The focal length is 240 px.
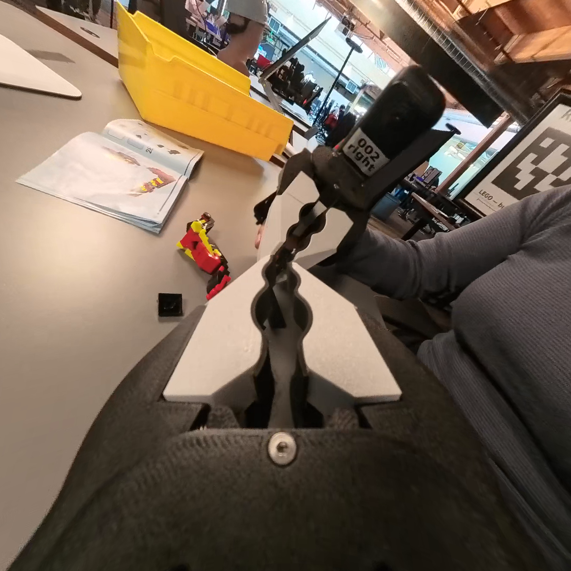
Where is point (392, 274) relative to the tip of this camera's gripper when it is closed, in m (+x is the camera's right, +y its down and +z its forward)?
(0.173, -0.003, 0.237)

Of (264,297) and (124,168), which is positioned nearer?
(264,297)

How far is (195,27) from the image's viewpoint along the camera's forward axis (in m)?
3.805

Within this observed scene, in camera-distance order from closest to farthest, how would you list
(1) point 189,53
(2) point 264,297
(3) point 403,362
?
(3) point 403,362, (2) point 264,297, (1) point 189,53

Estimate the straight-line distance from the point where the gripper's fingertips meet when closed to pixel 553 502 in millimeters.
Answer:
335

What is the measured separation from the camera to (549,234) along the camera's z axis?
285 mm

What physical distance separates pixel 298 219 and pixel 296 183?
0.113 feet

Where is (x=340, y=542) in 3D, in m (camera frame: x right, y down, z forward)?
(0.009, 0.042, 0.039)

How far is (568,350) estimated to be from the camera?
0.711 feet

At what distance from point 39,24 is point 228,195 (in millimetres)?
519

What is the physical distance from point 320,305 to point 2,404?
0.473 ft

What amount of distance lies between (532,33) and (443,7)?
62.52 inches

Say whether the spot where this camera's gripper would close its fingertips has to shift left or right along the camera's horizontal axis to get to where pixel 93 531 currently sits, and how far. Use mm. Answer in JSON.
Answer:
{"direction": "left", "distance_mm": 32}

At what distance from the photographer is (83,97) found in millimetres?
338

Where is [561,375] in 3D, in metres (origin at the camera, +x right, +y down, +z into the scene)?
(0.245, 0.080, 0.213)

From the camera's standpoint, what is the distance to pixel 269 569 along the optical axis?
37 mm

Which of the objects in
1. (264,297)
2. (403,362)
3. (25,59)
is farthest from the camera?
(25,59)

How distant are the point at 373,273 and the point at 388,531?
366mm

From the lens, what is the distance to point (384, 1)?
438.6 centimetres

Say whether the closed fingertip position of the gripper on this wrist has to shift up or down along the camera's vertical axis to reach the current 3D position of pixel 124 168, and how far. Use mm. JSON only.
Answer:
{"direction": "up", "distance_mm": 108}

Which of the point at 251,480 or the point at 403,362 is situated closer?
the point at 251,480

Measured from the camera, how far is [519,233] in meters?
0.327

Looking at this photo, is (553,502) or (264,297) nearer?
(264,297)

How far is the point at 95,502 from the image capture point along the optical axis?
0.145 feet

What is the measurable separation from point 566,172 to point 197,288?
2.868 ft

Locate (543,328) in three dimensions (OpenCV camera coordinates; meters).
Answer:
(0.256, 0.043, 0.237)

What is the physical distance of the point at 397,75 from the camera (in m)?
0.167
